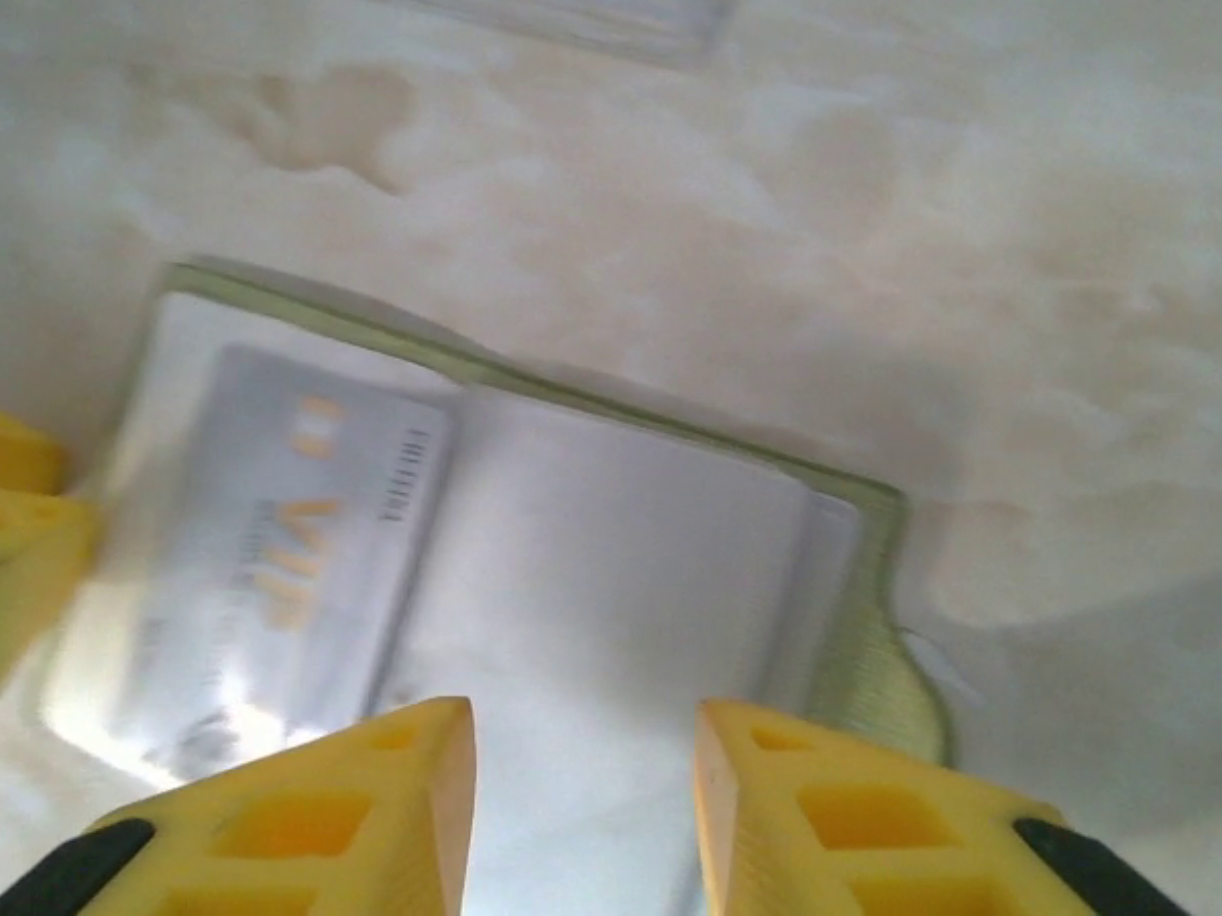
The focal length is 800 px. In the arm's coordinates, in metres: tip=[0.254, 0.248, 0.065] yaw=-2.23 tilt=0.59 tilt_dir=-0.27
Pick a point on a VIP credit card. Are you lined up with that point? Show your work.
VIP credit card: pixel (280, 581)
Going straight down, the gripper lands at: (653, 660)
Error right in the image ≈ -0.074 m
Error up in the image ≈ 0.014 m
Image right, in the arm's axes = (cos(yaw), sin(yaw)) = (cos(-2.23), sin(-2.23)) = (-0.612, -0.790)
Image up, in the arm's axes = (-sin(yaw), cos(yaw)) = (0.790, -0.612)
Move = error right × image right + error up × image up = -0.074 × (-0.612, -0.790) + 0.014 × (0.790, -0.612) = (0.056, 0.050) m
Target = tip + move = (0.254, 0.248) + (0.056, 0.050) = (0.310, 0.298) m
Length of the move = √(0.056² + 0.050²) = 0.075 m
Lined up (within 0.02 m)? 0.075 ≥ 0.02, so no
